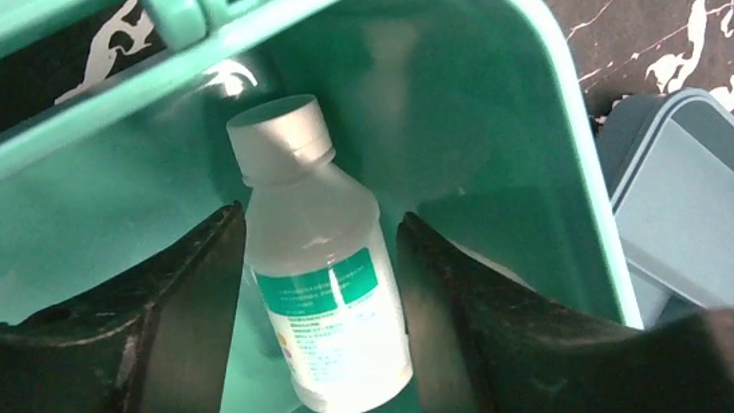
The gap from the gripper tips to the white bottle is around one centimetre.
